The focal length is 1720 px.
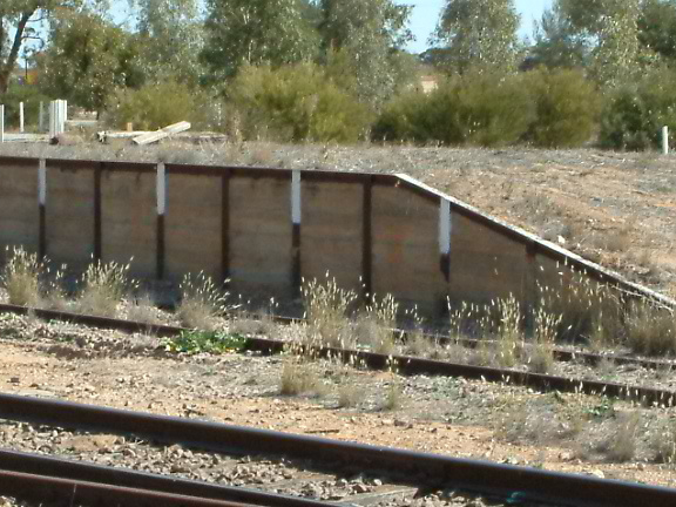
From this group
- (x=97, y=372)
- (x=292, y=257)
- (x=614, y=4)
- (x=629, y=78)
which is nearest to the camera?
(x=97, y=372)

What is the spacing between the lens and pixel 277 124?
1670 inches

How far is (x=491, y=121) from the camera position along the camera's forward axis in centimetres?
4297

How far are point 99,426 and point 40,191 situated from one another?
526 inches

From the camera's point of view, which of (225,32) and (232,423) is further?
(225,32)

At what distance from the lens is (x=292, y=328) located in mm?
20106

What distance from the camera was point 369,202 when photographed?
21.7m

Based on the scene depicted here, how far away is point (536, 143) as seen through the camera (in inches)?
1726

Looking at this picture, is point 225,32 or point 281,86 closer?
point 281,86

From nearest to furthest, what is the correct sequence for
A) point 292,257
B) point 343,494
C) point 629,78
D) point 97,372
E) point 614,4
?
point 343,494 → point 97,372 → point 292,257 → point 629,78 → point 614,4

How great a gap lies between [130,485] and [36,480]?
2.11 feet

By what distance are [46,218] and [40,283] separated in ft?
5.79

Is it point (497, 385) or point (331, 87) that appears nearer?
point (497, 385)

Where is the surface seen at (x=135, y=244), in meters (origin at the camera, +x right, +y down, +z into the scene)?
(-2.93, -0.13, 24.87)

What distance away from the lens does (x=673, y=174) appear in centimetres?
3155

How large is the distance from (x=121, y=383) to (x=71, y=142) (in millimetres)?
24849

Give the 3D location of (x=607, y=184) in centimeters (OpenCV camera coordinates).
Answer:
(444, -113, 2850)

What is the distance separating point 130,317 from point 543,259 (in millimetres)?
5098

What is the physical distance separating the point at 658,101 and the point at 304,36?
36.2 m

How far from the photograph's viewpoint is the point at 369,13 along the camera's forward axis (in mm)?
77210

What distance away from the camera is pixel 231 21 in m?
78.7

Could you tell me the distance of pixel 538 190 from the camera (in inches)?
1004

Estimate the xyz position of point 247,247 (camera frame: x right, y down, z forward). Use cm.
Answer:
(-123, -9, 2334)
